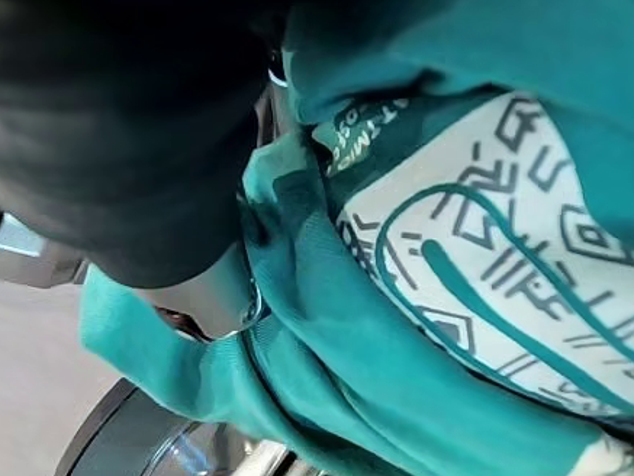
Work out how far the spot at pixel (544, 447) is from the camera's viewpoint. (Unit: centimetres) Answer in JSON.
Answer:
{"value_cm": 9.3}
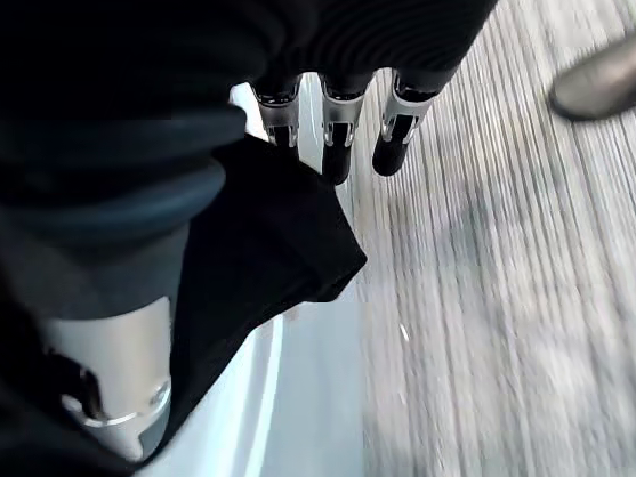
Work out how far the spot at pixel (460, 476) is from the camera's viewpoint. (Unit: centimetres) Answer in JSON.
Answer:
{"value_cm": 29.9}
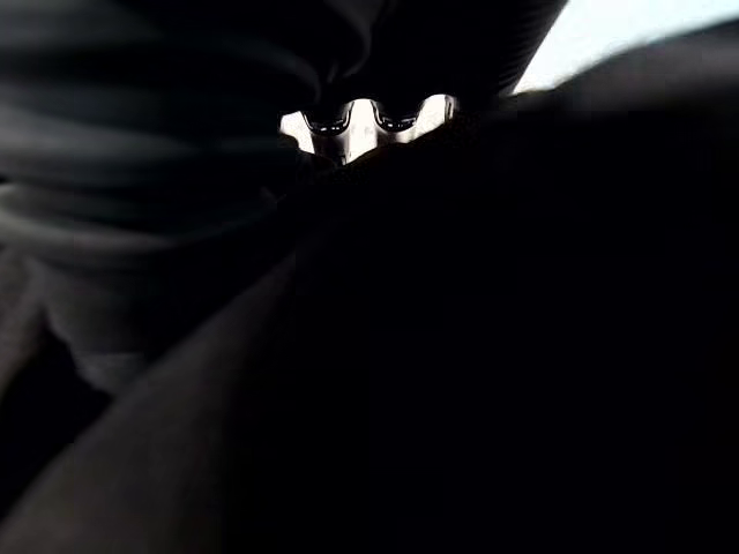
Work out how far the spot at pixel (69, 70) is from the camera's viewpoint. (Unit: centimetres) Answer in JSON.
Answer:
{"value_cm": 7.3}
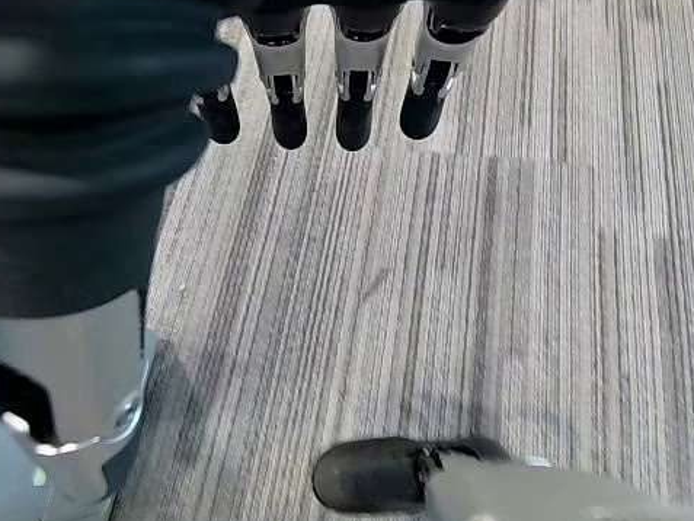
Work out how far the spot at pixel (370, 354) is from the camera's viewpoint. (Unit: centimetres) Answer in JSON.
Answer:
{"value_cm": 52.4}
